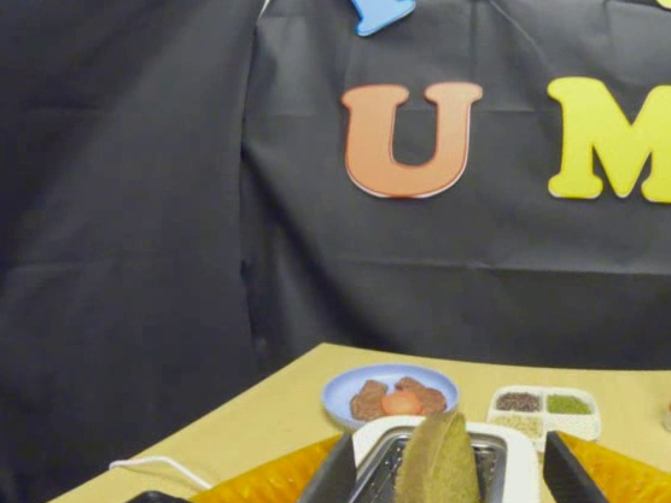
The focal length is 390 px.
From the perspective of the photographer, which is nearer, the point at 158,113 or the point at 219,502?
the point at 219,502

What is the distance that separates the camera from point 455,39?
766 millimetres

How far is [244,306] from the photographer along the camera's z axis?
3.038 ft

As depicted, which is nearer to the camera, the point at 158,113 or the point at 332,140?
the point at 158,113

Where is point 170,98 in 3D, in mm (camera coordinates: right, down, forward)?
(-390, -368, 727)

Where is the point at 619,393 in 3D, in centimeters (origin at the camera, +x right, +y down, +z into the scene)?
(45.1, 27.9, 47.5)

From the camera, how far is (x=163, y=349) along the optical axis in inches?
29.51

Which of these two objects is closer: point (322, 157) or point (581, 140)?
point (581, 140)

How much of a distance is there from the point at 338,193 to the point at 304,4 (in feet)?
2.106

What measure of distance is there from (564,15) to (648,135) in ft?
1.324

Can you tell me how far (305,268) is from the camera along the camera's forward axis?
3.033ft

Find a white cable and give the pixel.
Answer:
(156,460)

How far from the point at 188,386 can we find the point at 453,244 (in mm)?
697

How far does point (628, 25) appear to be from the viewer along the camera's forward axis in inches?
22.35

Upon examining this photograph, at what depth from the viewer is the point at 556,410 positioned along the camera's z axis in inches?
17.56

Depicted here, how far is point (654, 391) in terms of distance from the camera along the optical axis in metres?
0.448

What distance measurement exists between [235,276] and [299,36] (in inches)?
27.56

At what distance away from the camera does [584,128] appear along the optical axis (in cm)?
66.2

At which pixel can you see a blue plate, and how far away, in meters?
(348,389), 0.592 meters

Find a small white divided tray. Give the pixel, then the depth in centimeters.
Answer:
(538, 425), 41.7 centimeters
